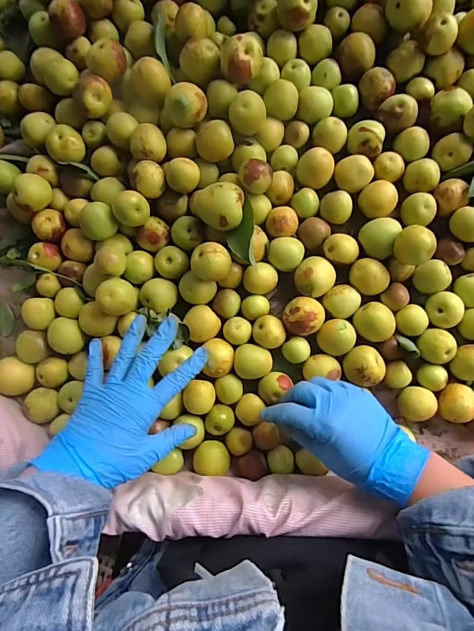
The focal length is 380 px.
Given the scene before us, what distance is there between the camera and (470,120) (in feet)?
1.250

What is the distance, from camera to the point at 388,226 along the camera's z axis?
394mm

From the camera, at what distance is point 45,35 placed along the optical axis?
417 mm

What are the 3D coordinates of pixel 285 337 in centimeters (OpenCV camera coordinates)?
(5.2, 2.3, 41.1)

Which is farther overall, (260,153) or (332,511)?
(260,153)

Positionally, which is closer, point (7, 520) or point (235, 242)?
point (7, 520)

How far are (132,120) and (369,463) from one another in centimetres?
40.1

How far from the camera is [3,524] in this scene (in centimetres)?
24.9

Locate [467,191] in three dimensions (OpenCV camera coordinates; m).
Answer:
(0.236, -0.127, 0.393)

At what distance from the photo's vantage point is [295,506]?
343 mm

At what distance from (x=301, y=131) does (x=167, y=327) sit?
0.256 m

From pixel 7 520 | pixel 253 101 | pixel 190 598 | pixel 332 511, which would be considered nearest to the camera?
pixel 190 598

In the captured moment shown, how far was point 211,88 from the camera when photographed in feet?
1.284

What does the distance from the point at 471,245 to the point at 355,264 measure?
0.128 m

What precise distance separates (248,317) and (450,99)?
0.302 m

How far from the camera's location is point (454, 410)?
1.274 ft

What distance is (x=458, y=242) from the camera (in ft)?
1.320

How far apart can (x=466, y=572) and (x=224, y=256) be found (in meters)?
0.303

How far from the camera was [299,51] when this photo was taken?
41.4cm

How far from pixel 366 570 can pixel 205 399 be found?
21.2 centimetres

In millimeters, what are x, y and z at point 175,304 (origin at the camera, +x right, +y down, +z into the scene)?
(-66, -12, 417)

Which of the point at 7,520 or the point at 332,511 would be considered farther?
the point at 332,511

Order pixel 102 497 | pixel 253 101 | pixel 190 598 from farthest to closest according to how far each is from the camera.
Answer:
pixel 253 101
pixel 102 497
pixel 190 598
